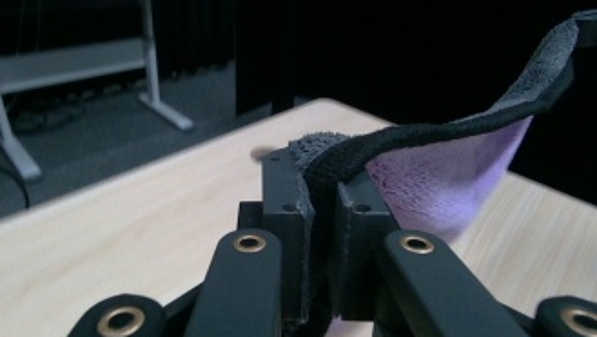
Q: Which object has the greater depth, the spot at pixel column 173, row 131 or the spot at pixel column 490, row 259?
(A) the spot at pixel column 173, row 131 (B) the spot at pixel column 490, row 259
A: (A)
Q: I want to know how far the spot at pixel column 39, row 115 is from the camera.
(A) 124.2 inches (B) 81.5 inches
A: (B)
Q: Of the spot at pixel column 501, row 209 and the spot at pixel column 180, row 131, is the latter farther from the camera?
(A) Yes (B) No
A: (A)
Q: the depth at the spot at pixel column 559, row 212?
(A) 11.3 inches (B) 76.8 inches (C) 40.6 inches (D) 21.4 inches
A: (D)
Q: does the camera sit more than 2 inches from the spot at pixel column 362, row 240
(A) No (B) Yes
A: (B)
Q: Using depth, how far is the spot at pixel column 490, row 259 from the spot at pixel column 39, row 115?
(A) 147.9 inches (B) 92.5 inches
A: (B)
